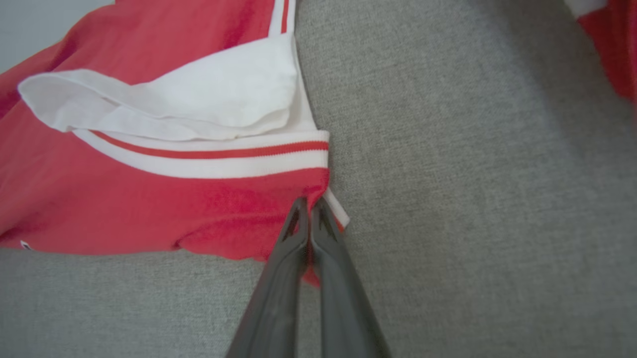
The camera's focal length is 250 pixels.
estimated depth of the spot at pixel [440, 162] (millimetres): 91
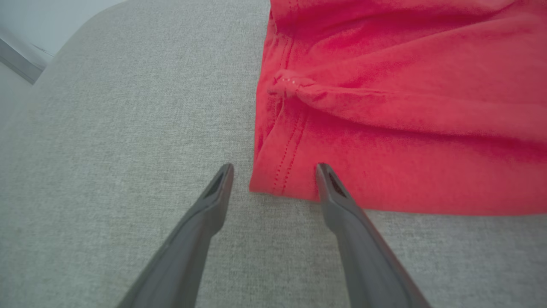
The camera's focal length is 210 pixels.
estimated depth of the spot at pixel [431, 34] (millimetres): 148
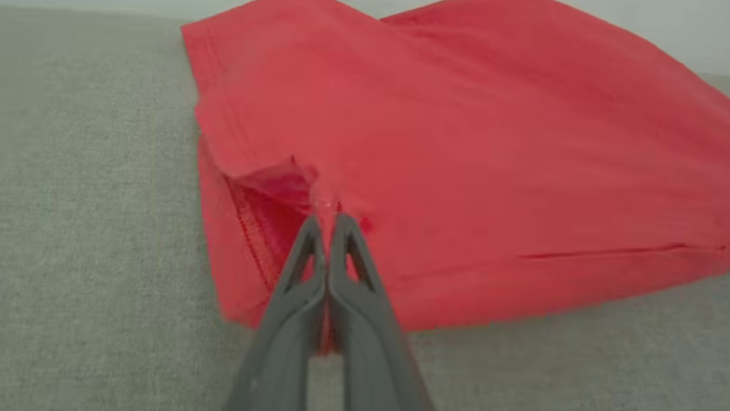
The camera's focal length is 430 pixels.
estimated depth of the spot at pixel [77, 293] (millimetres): 146
